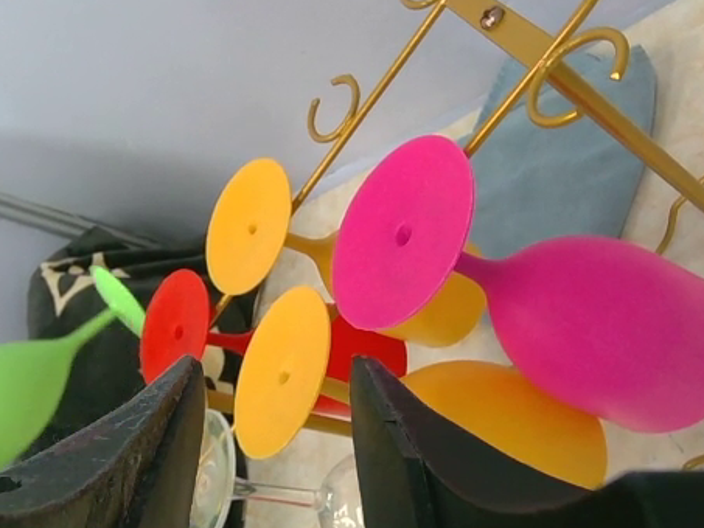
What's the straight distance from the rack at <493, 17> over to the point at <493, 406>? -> 16.6 centimetres
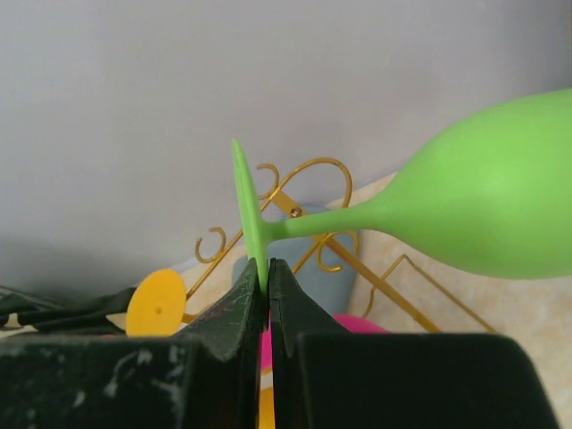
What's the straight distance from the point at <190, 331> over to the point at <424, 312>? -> 51.8 centimetres
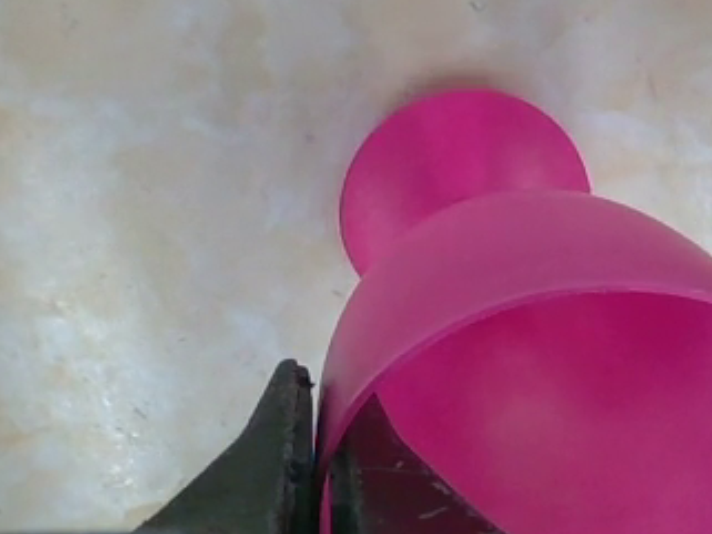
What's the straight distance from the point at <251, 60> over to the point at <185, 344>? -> 9.6 centimetres
